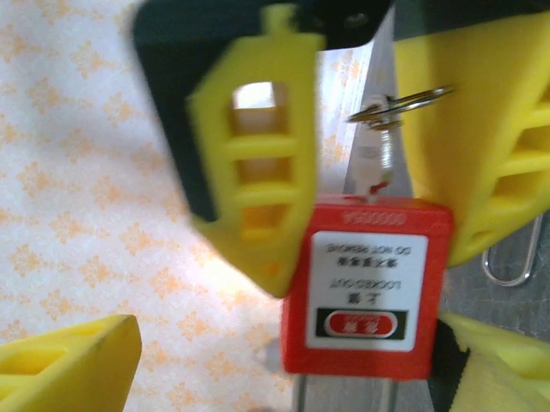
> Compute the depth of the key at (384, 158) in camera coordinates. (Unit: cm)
8.6
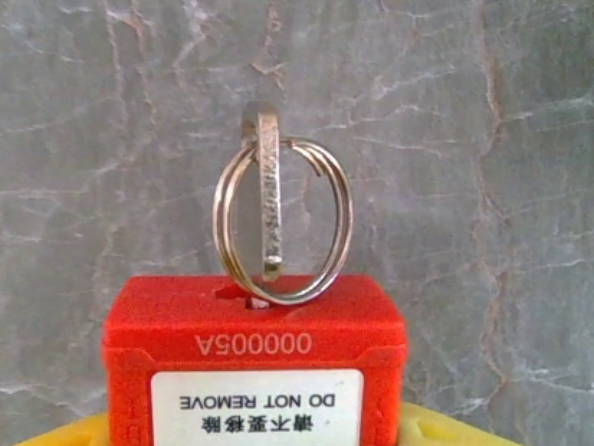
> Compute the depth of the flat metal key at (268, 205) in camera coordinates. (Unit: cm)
7.3
